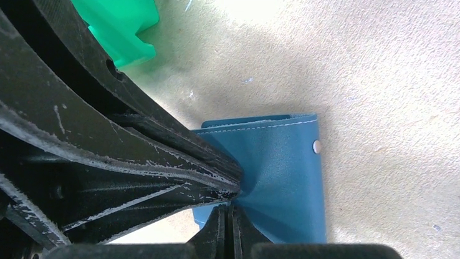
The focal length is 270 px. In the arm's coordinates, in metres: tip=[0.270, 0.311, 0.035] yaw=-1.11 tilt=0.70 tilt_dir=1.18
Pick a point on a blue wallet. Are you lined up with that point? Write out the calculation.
Blue wallet: pixel (268, 142)
Spot straight below the gripper: (249, 183)
Gap right in the picture ≈ 0.017 m
Gap up in the picture ≈ 0.033 m
Picture right, in the arm's axes = (cos(yaw), sin(yaw)) = (cos(-1.11), sin(-1.11)) = (0.445, -0.896)
Picture up, in the arm's axes = (-sin(yaw), cos(yaw)) = (0.896, 0.445)
Move = gap right × picture right + gap up × picture up = 0.017 × (0.445, -0.896) + 0.033 × (0.896, 0.445) = (0.037, -0.001) m
Target = tip + move = (0.270, 0.311) + (0.037, -0.001) = (0.307, 0.310) m
Distance to move = √(0.037² + (-0.001)²) = 0.037 m
Lined up (within 0.02 m)? 0.037 ≥ 0.02, so no
